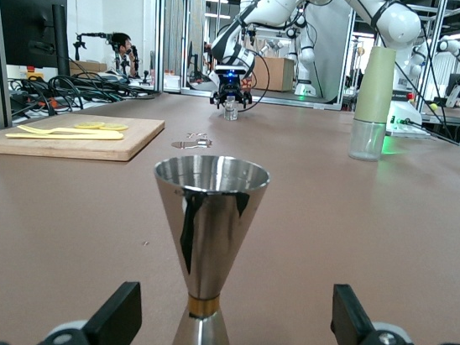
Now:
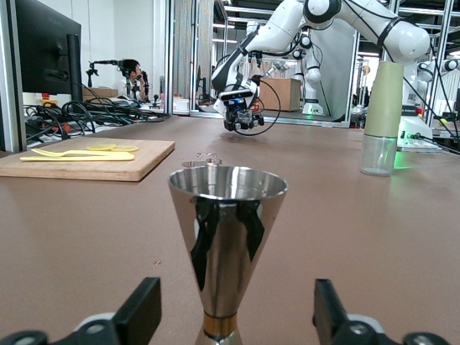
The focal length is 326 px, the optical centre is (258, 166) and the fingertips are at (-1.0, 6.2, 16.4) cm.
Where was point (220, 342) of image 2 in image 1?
[203, 321]
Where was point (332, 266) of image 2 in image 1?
[318, 250]
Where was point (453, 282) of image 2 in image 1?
[431, 267]
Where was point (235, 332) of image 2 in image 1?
[218, 313]
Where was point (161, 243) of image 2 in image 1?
[149, 223]
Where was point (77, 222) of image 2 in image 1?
[66, 201]
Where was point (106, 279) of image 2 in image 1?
[94, 259]
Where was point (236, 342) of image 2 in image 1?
[218, 321]
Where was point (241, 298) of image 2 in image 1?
[224, 282]
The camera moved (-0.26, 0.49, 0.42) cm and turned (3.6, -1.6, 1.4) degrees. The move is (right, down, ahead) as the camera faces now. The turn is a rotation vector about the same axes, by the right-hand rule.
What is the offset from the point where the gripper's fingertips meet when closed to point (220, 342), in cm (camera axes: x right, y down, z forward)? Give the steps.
Match in image 1: (203, 321)
Lens distortion: small
Without the rotation = (203, 321) rotated by (-3.6, 1.6, -1.4) degrees = (215, 347)
Disparity in x = 215 − 220 = -5 px, too small to triangulate
Depth by eye ≈ 14.7 cm
Right of the camera = (x − centre x) × depth / focal length = (220 − 258) × 14.7 / 326 = -1.7 cm
Down from the camera = (y − centre y) × depth / focal length = (342 − 166) × 14.7 / 326 = 7.9 cm
Offset = (right, down, depth) − fingertips = (-1.7, 7.9, 14.7) − (-1.0, 6.2, 16.4) = (-0.7, 1.7, -1.7) cm
Between the fingers? maybe
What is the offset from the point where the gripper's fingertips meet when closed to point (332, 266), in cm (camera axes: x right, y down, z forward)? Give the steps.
Match in image 1: (318, 250)
Lens distortion: small
Without the rotation = (318, 250) rotated by (-3.6, 1.6, -1.4) degrees = (331, 271)
Disparity in y = 271 − 266 = 5 px, too small to triangulate
Depth by eye ≈ 29.9 cm
Right of the camera = (x − centre x) × depth / focal length = (332 − 258) × 29.9 / 326 = 6.8 cm
Down from the camera = (y − centre y) × depth / focal length = (266 − 166) × 29.9 / 326 = 9.2 cm
Offset = (right, down, depth) − fingertips = (6.8, 9.2, 29.9) − (-1.0, 6.2, 16.4) = (7.8, 3.0, 13.5) cm
Between the fingers? no
